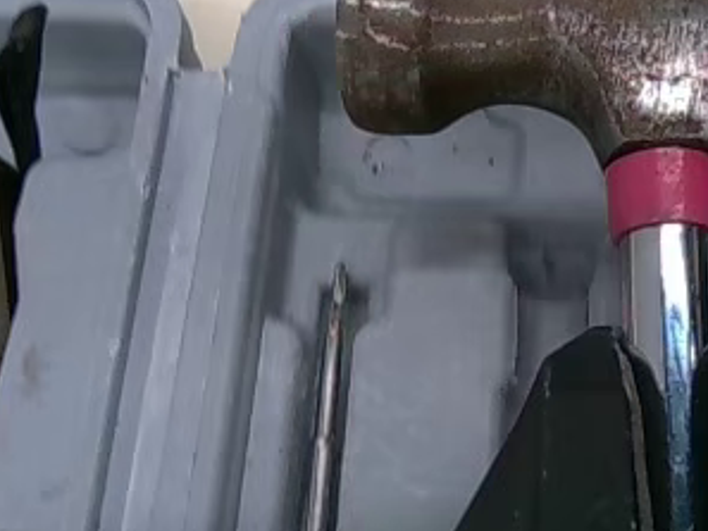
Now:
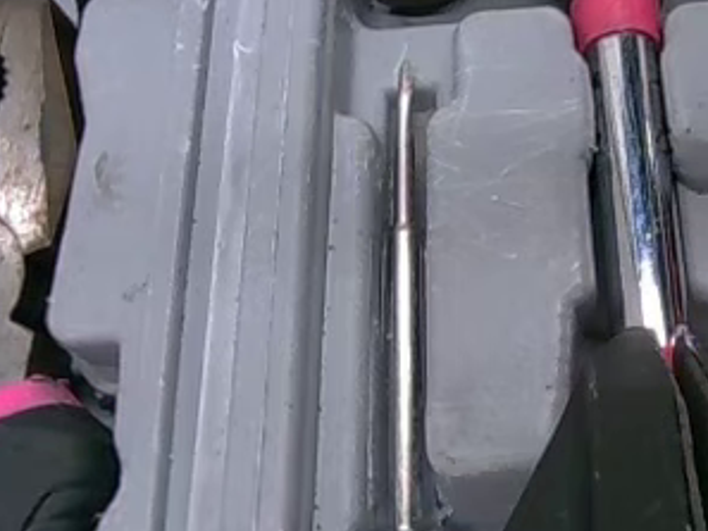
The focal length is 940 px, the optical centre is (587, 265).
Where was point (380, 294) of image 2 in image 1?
[292, 514]
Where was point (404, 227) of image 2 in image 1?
[323, 441]
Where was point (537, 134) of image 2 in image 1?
[459, 363]
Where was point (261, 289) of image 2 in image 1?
[175, 509]
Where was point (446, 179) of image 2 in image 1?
[367, 402]
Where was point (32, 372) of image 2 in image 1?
out of view
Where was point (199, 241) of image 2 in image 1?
[119, 448]
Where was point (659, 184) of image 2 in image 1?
hidden
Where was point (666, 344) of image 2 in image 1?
out of view
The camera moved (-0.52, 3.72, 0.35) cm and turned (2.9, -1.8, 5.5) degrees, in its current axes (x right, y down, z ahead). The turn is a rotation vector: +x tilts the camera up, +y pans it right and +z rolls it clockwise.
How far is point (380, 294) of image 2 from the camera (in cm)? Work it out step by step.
Match in image 1: (292, 514)
Lens distortion: small
Without the rotation = (292, 514) rotated by (-2.9, 1.8, -5.5) degrees = (347, 589)
Disparity in y = 589 - 294 = 295 px
Pixels from centre = 589 - 265 = 324 px
Depth = (focal length * move down - pixels from centre * move ahead) / disparity = (940 * 3.72 - 324 * 0.35) / 295 = (3496.8 - 113.4) / 295 = 3383.4 / 295 = 11.5 cm
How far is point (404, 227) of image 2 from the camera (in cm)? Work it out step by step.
Match in image 1: (323, 441)
Lens distortion: small
Without the rotation = (323, 441) rotated by (-2.9, 1.8, -5.5) degrees = (372, 512)
Disparity in y = 512 - 227 = 285 px
Pixels from centre = 512 - 265 = 247 px
Depth = (focal length * move down - pixels from centre * move ahead) / disparity = (940 * 3.72 - 247 * 0.35) / 285 = (3496.8 - 86.45) / 285 = 3410.35 / 285 = 12.0 cm
